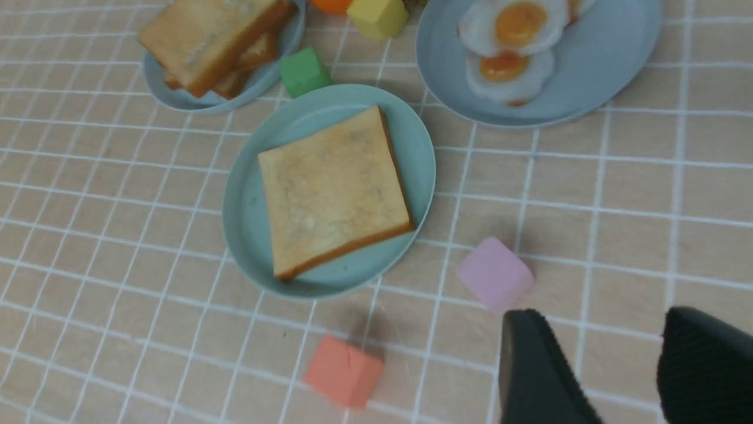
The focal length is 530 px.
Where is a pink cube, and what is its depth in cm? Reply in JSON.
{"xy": [495, 274], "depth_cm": 34.1}
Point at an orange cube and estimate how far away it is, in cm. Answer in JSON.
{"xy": [343, 373], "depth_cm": 35.0}
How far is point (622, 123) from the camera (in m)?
0.387
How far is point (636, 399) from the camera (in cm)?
31.8
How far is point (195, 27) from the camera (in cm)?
50.2
